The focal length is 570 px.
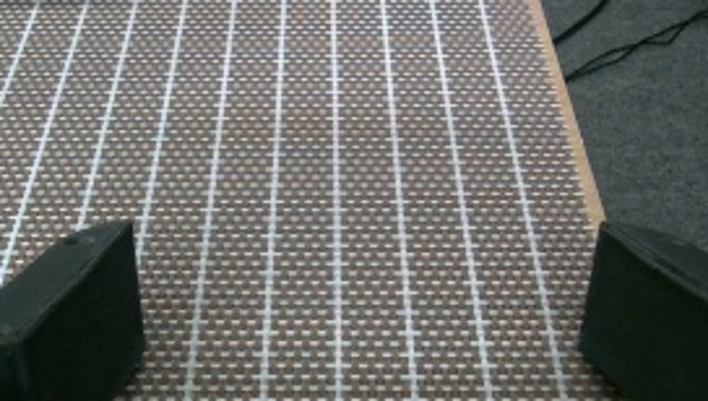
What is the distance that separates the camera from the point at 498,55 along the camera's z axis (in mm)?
143

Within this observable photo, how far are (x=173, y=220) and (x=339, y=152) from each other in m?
0.04

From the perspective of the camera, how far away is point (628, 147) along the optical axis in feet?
3.25

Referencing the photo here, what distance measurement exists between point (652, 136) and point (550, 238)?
1.01 metres

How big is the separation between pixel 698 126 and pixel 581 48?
0.25 meters

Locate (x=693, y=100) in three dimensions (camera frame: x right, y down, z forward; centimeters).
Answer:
(60.3, -17.8, 105.3)

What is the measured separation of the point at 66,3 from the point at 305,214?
0.09 m

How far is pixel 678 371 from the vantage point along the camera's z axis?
73mm

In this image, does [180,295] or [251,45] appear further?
[251,45]

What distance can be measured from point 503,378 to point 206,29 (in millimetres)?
106

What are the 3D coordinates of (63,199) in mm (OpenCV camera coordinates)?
(-60, 0, 113)

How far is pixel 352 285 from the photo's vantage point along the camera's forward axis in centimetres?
10.7

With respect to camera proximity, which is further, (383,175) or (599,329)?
(383,175)

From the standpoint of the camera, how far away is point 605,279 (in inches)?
3.37

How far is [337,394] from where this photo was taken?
0.10 meters

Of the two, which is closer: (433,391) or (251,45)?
(433,391)

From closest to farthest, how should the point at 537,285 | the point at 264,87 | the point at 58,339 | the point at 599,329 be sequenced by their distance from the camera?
the point at 58,339 < the point at 599,329 < the point at 537,285 < the point at 264,87

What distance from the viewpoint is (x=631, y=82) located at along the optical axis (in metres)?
1.07

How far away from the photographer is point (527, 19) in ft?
0.49

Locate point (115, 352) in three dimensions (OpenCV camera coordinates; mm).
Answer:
(-34, 22, 77)

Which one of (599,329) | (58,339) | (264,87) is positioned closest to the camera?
(58,339)

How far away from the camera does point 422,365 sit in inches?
3.93

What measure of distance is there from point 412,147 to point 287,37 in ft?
0.15
